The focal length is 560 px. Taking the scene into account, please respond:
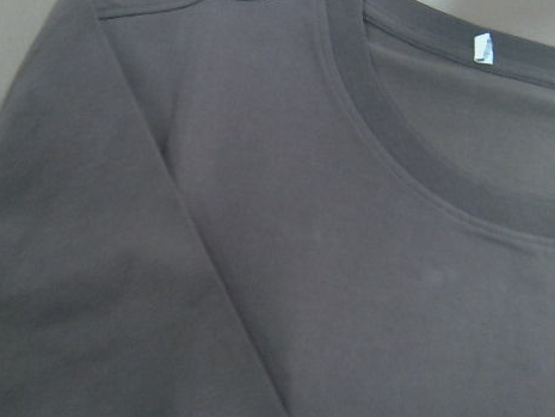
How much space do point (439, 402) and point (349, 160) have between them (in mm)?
100

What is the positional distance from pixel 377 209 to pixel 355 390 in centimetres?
7.1

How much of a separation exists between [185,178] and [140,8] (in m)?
0.075

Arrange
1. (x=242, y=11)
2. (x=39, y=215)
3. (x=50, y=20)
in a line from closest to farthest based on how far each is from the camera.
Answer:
(x=39, y=215) → (x=50, y=20) → (x=242, y=11)

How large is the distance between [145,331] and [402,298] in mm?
100

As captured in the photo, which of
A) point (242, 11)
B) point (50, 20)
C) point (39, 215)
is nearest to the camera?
point (39, 215)

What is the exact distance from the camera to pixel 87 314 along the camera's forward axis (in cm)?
18.9

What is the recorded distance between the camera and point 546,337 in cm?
23.1

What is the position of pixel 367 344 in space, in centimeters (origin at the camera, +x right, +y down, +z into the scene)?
(3.4, 5.1, 21.0)

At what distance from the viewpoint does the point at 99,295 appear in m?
0.192

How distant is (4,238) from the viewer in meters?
0.189

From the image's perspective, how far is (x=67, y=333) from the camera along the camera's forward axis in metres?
0.185

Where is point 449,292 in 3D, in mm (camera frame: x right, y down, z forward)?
(69, 34, 226)

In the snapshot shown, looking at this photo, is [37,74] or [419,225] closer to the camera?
[37,74]

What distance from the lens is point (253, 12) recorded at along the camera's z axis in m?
0.240

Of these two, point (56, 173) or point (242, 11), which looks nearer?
point (56, 173)

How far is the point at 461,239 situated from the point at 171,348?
0.126 m

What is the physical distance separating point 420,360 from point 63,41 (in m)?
0.185

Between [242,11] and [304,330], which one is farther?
[242,11]

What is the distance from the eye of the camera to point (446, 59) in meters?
0.258

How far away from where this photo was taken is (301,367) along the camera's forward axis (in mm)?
202

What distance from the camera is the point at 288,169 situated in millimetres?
223

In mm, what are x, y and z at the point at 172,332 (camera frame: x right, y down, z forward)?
(-37, 44, 194)
